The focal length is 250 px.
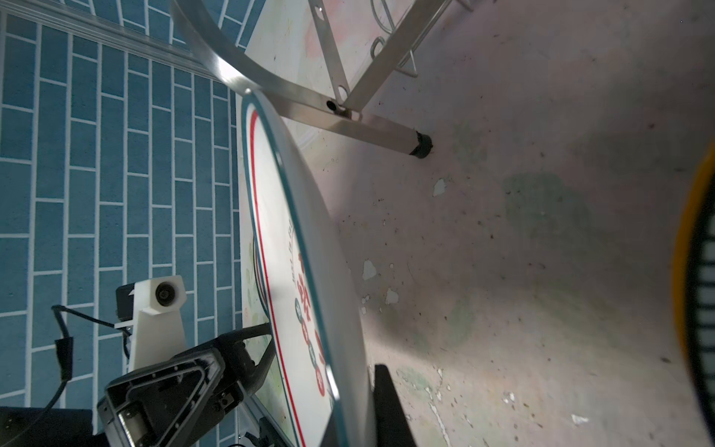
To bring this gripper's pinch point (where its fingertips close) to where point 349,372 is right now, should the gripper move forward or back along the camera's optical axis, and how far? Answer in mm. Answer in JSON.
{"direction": "back", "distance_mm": 37}

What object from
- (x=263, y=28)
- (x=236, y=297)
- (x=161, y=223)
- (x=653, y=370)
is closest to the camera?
(x=653, y=370)

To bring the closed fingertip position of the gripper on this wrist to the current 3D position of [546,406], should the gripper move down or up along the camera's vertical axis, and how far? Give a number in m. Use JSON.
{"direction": "down", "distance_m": 0.034}

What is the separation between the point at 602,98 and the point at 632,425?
0.134 m

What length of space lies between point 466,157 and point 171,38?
0.734 m

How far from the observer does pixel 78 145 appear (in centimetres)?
50.2

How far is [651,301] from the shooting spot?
102 millimetres

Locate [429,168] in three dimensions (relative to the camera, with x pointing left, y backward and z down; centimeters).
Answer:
(-5.1, -18.7, -4.3)

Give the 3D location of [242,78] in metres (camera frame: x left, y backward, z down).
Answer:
(0.055, -0.116, -0.066)

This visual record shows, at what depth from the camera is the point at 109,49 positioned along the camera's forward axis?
0.538 meters

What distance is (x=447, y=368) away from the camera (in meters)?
0.176

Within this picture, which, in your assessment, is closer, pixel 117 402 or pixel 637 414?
pixel 637 414

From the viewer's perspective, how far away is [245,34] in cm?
56.2

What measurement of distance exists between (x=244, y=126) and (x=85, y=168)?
24.52 inches

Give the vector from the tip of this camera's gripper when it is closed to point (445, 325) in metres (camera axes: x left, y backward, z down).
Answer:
(-0.059, -0.082, 0.011)

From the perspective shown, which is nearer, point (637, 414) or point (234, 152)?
point (637, 414)

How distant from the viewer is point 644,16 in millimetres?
104

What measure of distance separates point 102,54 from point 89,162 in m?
0.222

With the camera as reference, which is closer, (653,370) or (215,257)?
(653,370)

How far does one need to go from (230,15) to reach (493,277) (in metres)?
0.677

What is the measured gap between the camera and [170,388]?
17.7cm

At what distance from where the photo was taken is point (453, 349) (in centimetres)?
17.2

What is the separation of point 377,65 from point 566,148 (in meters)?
0.101

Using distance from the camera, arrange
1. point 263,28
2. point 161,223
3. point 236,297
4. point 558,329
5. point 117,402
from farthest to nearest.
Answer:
point 236,297 > point 161,223 > point 263,28 > point 117,402 > point 558,329

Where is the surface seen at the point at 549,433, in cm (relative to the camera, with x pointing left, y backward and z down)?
(-9.8, -12.9, 9.7)

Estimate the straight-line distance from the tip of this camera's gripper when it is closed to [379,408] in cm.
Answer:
2.3

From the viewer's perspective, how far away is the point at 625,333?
10.8 cm
